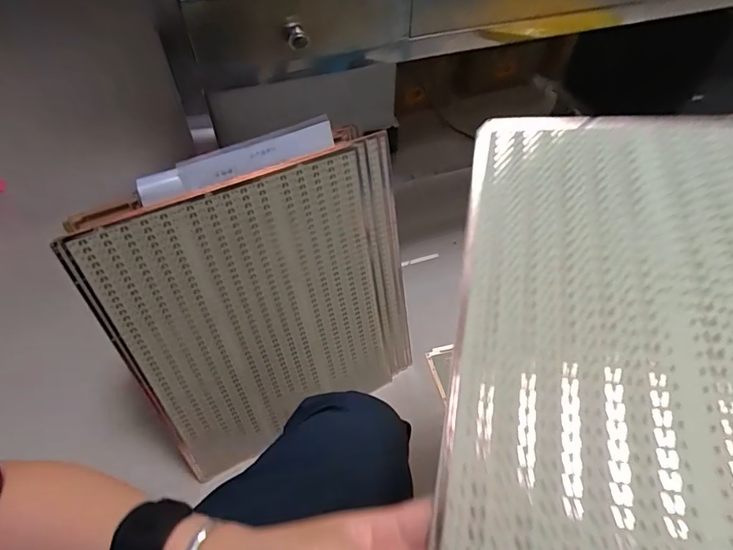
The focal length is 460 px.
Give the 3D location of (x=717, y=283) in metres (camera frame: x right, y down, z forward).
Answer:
(0.234, 0.006, 0.305)

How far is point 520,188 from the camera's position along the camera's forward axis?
383mm

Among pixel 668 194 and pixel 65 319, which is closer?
pixel 668 194

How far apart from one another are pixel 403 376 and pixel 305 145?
54.0 centimetres

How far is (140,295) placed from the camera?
2.026ft

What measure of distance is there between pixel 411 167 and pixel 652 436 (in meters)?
1.24

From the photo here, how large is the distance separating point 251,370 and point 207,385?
7.4 centimetres

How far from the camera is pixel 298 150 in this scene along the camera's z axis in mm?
667

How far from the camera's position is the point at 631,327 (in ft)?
0.97

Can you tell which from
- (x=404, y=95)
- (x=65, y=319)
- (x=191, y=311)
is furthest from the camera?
(x=404, y=95)

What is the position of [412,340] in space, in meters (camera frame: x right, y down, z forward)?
(0.100, 0.142, 0.993)

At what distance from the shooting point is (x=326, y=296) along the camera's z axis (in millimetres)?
792

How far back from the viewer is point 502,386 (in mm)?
289

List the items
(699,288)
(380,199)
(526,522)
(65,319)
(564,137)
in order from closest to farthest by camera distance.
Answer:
(526,522) → (699,288) → (564,137) → (380,199) → (65,319)

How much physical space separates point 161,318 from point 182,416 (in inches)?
7.69

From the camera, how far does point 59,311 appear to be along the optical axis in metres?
1.44

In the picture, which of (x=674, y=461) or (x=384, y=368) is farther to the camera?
(x=384, y=368)

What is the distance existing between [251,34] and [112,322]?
415mm

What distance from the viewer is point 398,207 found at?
122.4 centimetres

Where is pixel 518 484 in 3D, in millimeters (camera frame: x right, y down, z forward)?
(86, 118, 257)

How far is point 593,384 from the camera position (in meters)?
0.28

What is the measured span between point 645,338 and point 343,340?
0.61 m

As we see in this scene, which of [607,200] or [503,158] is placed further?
[503,158]
